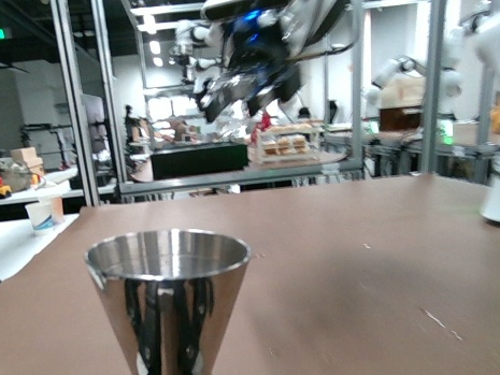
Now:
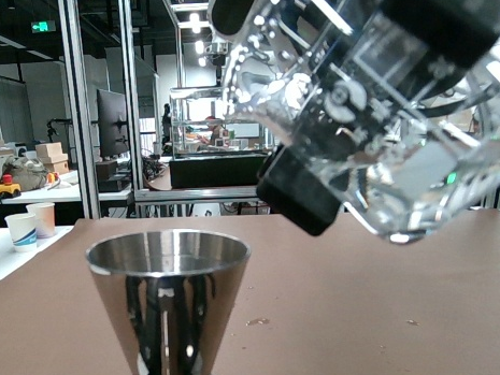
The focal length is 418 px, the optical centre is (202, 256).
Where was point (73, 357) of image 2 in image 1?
hidden
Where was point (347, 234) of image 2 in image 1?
[314, 199]
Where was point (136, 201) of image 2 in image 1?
[121, 193]
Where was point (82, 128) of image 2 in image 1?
[81, 129]
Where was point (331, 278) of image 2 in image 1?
[306, 227]
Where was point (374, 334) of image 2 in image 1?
[341, 254]
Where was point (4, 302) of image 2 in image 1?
[53, 265]
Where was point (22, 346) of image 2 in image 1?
[85, 286]
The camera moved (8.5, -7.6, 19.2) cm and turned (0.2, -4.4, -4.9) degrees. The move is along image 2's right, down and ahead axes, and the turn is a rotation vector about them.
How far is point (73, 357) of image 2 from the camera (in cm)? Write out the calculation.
In image 1: hidden, so can't triangulate
Estimated depth ≈ 50.6 cm
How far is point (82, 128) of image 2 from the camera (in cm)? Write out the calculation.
In image 1: (81, 129)
Lens distortion: small
With the camera's turn undone = (81, 129) rotated by (-0.2, 4.4, 4.9) degrees = (126, 125)
Shift in x = 126 - 82 = 44 px
Pixels from centre = 126 - 202 = -76 px
Depth = (focal length * move right - pixels from centre * move ahead) / shift = (418 * 8.5 - (-76) * 19.2) / 44 = (3553 - (-1459.2)) / 44 = 5012.2 / 44 = 113.9 cm
